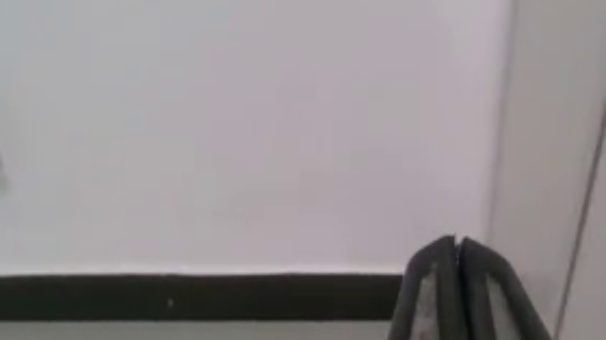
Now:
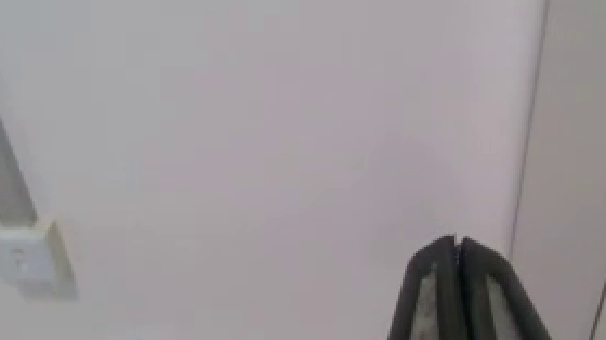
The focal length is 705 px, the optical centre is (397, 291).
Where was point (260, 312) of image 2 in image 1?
[216, 208]
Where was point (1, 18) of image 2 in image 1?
out of view
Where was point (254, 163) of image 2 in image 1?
[199, 12]
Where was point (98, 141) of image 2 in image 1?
out of view
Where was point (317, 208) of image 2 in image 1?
[274, 72]
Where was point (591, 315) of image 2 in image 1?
[595, 118]
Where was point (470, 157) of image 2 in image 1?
[450, 3]
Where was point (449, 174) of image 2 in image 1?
[425, 26]
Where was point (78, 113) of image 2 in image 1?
out of view
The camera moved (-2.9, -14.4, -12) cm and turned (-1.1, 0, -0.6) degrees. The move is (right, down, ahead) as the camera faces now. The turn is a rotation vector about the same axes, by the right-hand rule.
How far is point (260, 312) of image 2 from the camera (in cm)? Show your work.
In image 1: (216, 208)
Lens distortion: small
Without the rotation = (216, 208) rotated by (1.1, 0, 0.6) degrees = (217, 192)
Shift in y = 192 - 312 = -120 px
Pixels from centre = 192 - 291 = -99 px
Depth = (focal length × move down - pixels from centre × move ahead) / shift = (705 × (-14.4) - (-99) × (-12)) / (-120) = (-10152 - 1188) / (-120) = -11340 / (-120) = 94.5 cm
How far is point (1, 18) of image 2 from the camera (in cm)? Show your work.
In image 1: out of view, so can't triangulate
Depth ≈ 69.7 cm
